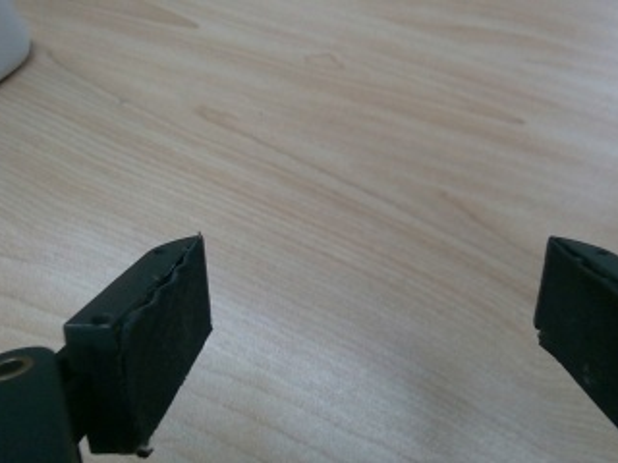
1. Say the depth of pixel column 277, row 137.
18.8 cm
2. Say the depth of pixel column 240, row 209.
16.9 cm
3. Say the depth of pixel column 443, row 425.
12.8 cm
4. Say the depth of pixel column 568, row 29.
22.6 cm
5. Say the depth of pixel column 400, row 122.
19.2 cm
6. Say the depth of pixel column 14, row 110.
19.8 cm
